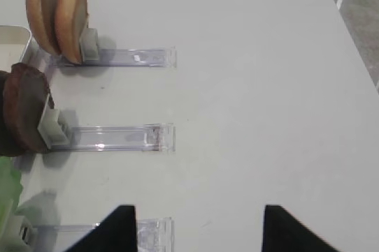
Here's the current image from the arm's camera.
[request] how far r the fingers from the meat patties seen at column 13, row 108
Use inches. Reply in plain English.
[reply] It measures 8 inches.
